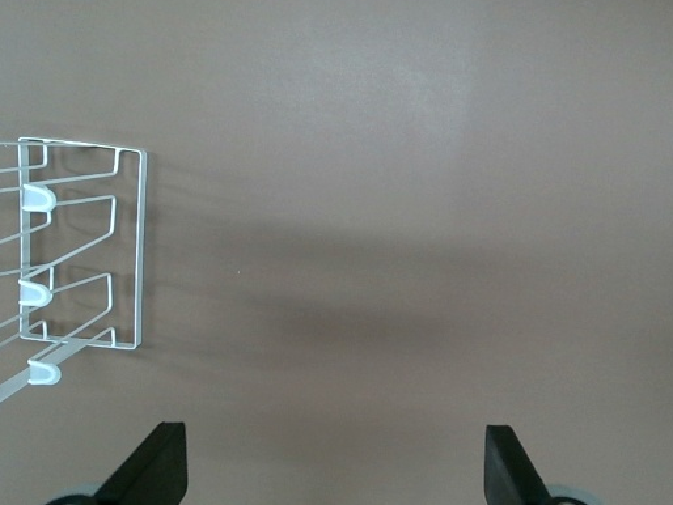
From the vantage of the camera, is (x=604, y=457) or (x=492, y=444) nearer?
(x=492, y=444)

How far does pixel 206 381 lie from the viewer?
0.609 metres

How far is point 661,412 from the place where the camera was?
0.579 m

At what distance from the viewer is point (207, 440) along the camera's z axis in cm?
62.5

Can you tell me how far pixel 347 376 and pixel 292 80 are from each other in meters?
0.335

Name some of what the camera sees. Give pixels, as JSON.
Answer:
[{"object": "rack", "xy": [72, 250]}]

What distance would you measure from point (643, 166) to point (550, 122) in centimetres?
11.4

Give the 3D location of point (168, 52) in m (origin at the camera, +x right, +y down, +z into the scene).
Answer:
(-0.173, -0.207, 0.530)

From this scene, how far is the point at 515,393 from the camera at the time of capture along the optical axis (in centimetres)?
58.6

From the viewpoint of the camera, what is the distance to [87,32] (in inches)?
20.94

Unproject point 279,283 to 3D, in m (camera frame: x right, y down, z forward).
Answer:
(-0.063, 0.034, 0.576)

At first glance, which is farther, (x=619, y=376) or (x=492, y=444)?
(x=619, y=376)

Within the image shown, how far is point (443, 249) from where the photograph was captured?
555 millimetres

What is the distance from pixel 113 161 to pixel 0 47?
158 millimetres

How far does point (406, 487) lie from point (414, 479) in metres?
0.014

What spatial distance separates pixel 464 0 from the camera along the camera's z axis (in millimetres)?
499

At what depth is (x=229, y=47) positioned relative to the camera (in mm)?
525

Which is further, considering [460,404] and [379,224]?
[460,404]
